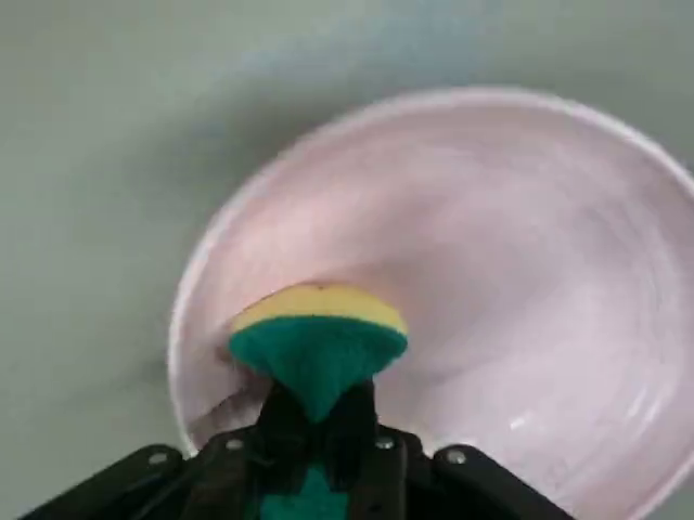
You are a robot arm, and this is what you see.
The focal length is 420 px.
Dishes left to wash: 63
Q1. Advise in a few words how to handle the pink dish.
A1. Hold it gently by the rim.

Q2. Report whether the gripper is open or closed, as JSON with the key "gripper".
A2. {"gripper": "closed"}

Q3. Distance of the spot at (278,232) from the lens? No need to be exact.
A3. approx. 6 in

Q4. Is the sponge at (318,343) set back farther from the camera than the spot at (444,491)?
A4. yes

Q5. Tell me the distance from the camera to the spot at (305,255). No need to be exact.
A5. approx. 6 in

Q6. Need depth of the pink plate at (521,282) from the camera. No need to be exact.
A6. approx. 6 in

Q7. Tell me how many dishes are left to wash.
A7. There are 63 dishes left to wash.

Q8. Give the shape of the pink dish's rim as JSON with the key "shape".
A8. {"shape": "round"}

